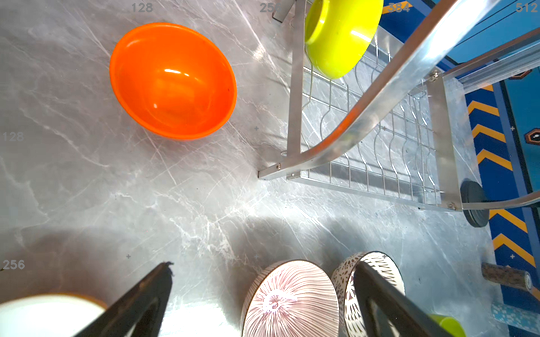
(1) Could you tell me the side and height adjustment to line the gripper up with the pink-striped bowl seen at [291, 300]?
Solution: Right: 34 millimetres; down: 156 millimetres.
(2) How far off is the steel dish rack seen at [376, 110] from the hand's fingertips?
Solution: 112 millimetres.
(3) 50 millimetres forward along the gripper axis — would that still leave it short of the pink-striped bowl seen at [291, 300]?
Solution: Yes.
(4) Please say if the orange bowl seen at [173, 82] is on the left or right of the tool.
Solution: Left.
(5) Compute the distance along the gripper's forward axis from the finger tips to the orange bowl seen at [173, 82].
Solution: 163 millimetres.
